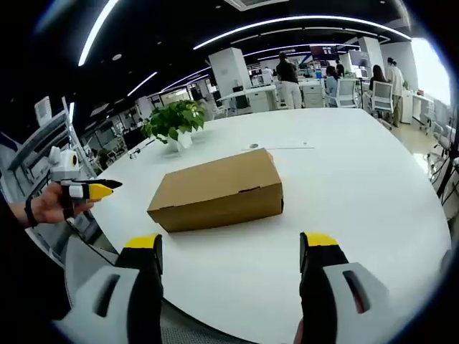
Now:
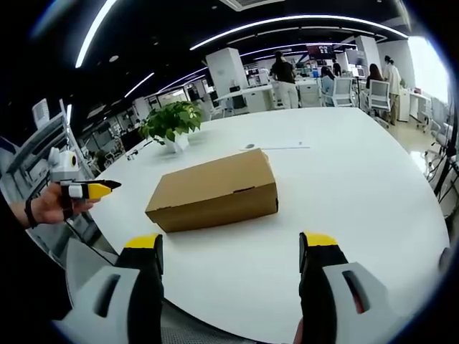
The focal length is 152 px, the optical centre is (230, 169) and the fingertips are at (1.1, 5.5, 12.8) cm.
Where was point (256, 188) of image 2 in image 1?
[261, 188]
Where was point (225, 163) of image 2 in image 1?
[229, 163]
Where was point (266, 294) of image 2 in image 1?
[269, 296]
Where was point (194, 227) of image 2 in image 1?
[197, 227]
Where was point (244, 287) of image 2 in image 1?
[247, 289]
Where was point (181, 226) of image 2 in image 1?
[183, 226]
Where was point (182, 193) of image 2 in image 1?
[185, 193]
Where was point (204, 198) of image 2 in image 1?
[207, 197]
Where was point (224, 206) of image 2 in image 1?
[227, 206]
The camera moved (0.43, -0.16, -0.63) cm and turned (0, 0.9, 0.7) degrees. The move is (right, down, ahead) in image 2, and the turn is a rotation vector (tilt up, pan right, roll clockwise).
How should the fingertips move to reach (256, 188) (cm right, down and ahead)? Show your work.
Match in image 1: (261, 188)
Lens distortion: small
Corrected for the turn = (261, 188) rotated by (0, -0.9, -0.7) degrees = (259, 188)
Disparity in x = 259 - 256 = 3 px, too small to triangulate
Depth: about 27.4 cm
Right of the camera: about 4.9 cm
Down from the camera: about 3.4 cm
From the fingertips = (right, down, depth) - fingertips = (4.9, 3.4, 27.4) - (1.1, 5.5, 12.8) = (3.8, -2.1, 14.6) cm
Between the fingers? no
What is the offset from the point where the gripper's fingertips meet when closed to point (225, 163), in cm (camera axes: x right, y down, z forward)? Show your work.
Match in image 1: (229, 163)
Lens distortion: small
Corrected for the turn = (229, 163) rotated by (0, -0.9, -0.7) degrees = (227, 163)
Disparity in x = 227 - 225 = 2 px, too small to triangulate
Depth: about 37.7 cm
Right of the camera = (x - centre x) * depth / focal length = (225 - 230) * 37.7 / 152 = -1.2 cm
Down from the camera = (y - centre y) * depth / focal length = (163 - 169) * 37.7 / 152 = -1.5 cm
From the fingertips = (right, down, depth) - fingertips = (-1.2, -1.5, 37.7) - (1.1, 5.5, 12.8) = (-2.3, -7.0, 24.9) cm
Between the fingers? no
